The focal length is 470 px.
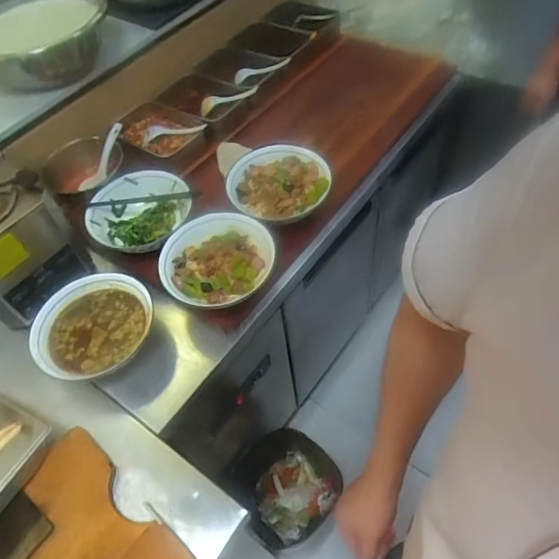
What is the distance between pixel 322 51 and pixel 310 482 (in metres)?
1.344

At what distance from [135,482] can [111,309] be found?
0.313 meters

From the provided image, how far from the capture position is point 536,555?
22.2 centimetres

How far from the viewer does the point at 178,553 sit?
0.684 metres

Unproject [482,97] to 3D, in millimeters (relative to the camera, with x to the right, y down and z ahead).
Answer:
(654, -586, 1517)

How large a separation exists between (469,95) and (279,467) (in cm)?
129.9

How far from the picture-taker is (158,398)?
0.850 m

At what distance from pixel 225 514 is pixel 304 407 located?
86.6cm

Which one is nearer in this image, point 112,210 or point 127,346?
point 127,346

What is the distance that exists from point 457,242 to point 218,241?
0.591 meters

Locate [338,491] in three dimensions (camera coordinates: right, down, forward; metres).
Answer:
(0.149, 0.538, 1.198)

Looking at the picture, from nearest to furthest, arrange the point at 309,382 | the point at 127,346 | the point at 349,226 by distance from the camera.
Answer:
the point at 127,346 → the point at 349,226 → the point at 309,382

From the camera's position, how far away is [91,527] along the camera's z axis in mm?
698

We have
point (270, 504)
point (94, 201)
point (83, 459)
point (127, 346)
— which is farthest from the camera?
point (270, 504)

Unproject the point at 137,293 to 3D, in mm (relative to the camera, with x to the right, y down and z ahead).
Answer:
(-266, 26, 886)

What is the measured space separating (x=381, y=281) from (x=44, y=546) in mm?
1284

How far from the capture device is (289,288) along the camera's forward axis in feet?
3.340

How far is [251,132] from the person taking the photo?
1330 mm

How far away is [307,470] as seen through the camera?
4.685 feet

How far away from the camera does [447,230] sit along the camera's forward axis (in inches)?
15.52

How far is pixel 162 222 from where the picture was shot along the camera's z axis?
1017 mm

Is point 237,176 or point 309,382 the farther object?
point 309,382

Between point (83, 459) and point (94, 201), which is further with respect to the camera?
point (94, 201)
